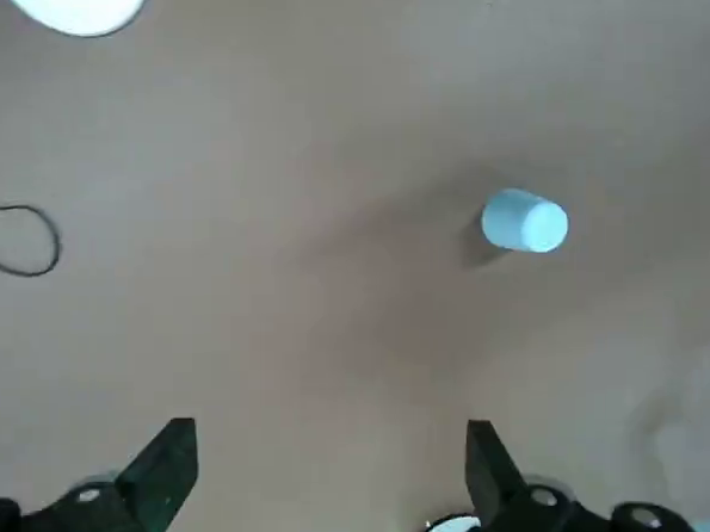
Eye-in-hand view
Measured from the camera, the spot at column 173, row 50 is 0.490m away.
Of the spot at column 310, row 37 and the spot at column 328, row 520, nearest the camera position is the spot at column 310, row 37.
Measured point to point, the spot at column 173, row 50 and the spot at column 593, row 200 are 0.540m apart.
